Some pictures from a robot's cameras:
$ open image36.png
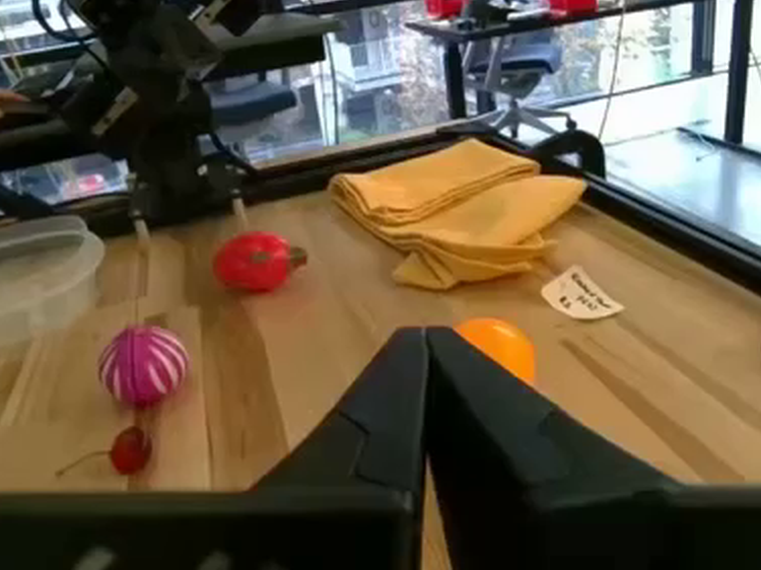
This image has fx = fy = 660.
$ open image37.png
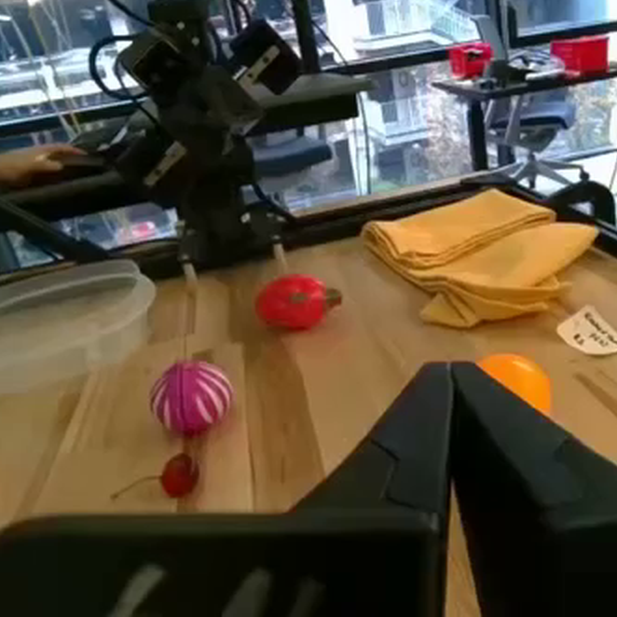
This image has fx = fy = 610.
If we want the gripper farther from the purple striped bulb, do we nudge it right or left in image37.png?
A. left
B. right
B.

